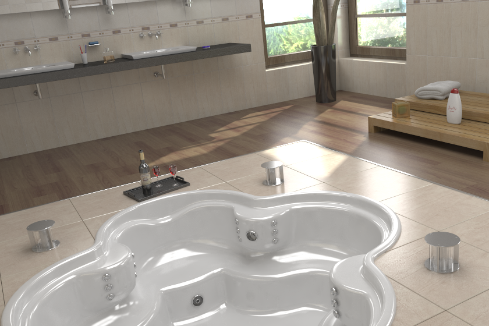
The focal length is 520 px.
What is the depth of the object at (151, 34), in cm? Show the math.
Endpoints: (139, 36), (161, 33)
Physical span ≈ 23.3 cm
Apparent span = √((161 − 139)² + (36 − 33)²) = 22 px
Depth = focal length × physical span ÷ apparent span = 520 × 23.3 ÷ 22 = 550.7 cm
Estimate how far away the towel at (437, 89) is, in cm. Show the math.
Endpoints: (414, 92), (459, 87)
Physical span ≈ 41.5 cm
Apparent span = √((459 − 414)² + (92 − 87)²) = 45 px
Depth = focal length × physical span ÷ apparent span = 520 × 41.5 ÷ 45 = 479.6 cm
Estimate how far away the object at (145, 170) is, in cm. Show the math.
Endpoints: (141, 149), (148, 195)
Physical span ≈ 32.2 cm
Apparent span = √((148 − 141)² + (195 − 149)²) = 47 px
Depth = focal length × physical span ÷ apparent span = 520 × 32.2 ÷ 47 = 356.3 cm
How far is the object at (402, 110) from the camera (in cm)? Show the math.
Endpoints: (391, 109), (409, 109)
Physical span ≈ 15.5 cm
Apparent span = 409 − 391 = 18 px
Depth = focal length × physical span ÷ apparent span = 520 × 15.5 ÷ 18 = 447.8 cm
